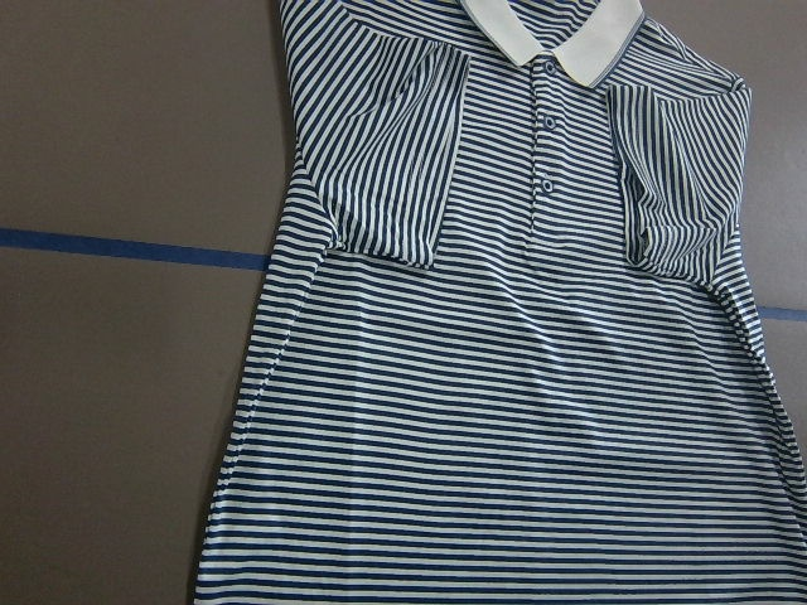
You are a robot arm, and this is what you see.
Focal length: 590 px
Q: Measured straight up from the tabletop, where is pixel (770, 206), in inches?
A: 0.0
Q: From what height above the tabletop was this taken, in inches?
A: 13.8
